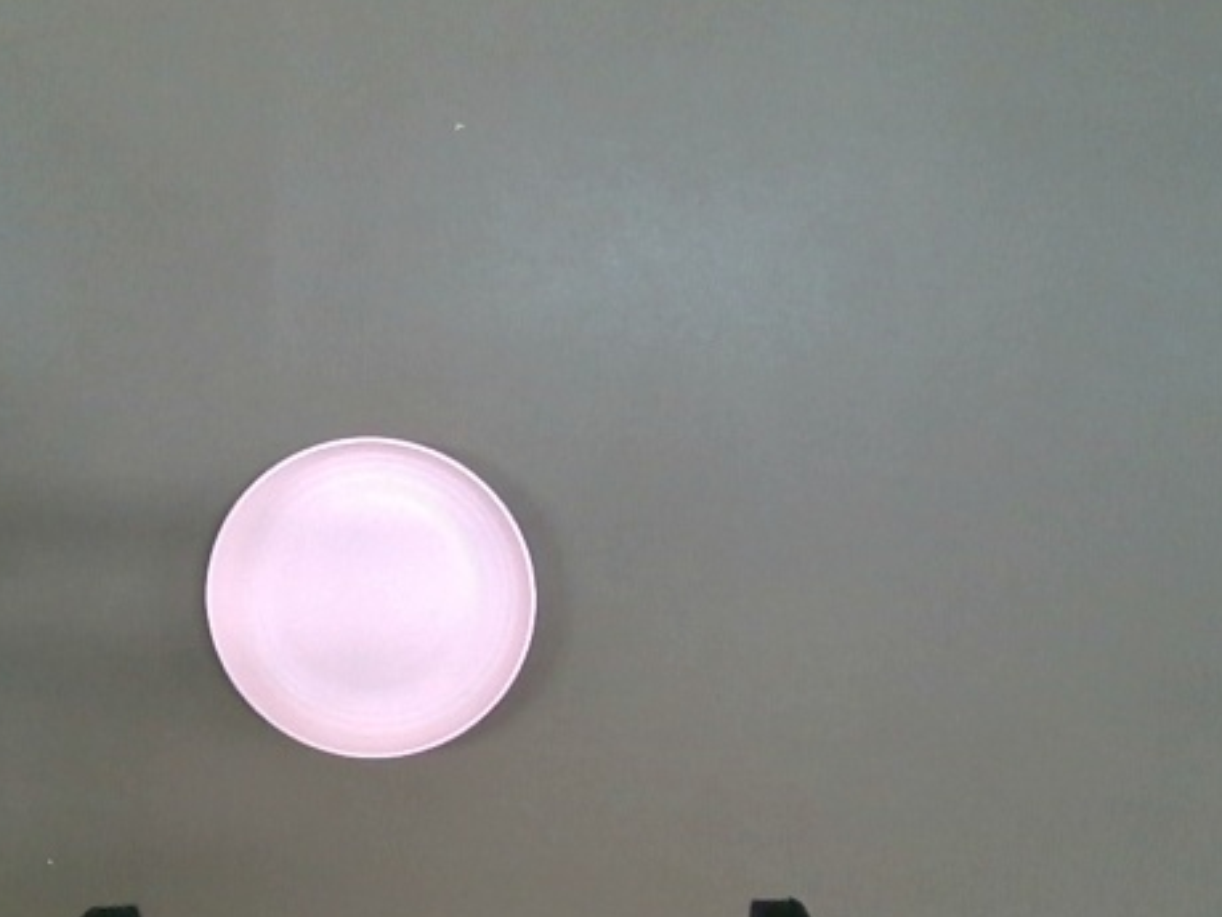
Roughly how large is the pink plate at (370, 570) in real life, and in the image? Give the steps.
Real size ~ 19.8 cm
Edges: (205, 598), (535, 598)
Size in pixels = 535 - 205 = 330 px
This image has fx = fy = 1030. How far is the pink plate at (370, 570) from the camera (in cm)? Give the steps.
Depth = focal length * real size / size in pixels = 1030 * 19.8 / 330 = 61.8 cm
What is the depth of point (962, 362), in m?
0.632
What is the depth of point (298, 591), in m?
0.632
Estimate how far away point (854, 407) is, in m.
0.635
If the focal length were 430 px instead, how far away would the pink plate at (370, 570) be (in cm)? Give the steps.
Depth = focal length * real size / size in pixels = 430 * 19.8 / 330 = 25.8 cm
